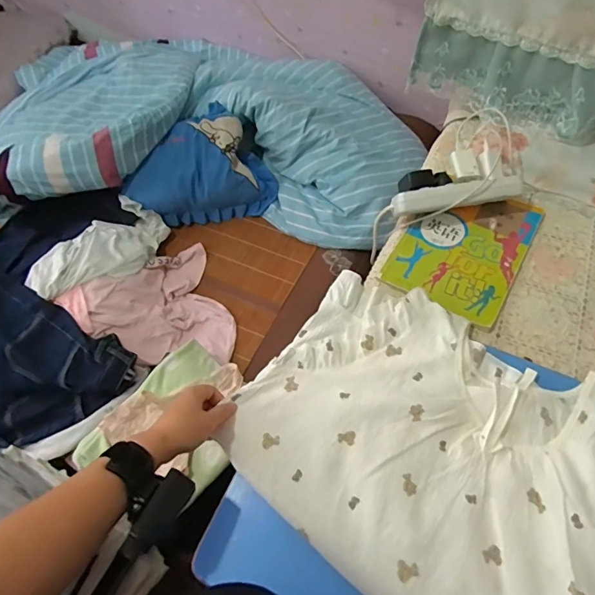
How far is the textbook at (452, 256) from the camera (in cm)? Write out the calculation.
Edge pixels: (515, 200), (460, 316)
True size ≈ 21.2 cm
Apparent size = √((515 − 460)² + (316 − 200)²) = 128 px
Focal length ≈ 440 px
Depth = focal length × true size ÷ apparent size = 440 × 21.2 ÷ 128 = 72.9 cm
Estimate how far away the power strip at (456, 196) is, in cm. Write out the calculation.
Edge pixels: (391, 206), (522, 184)
True size ≈ 21.4 cm
Apparent size = √((522 − 391)² + (206 − 184)²) = 133 px
Depth = focal length × true size ÷ apparent size = 440 × 21.4 ÷ 133 = 70.8 cm
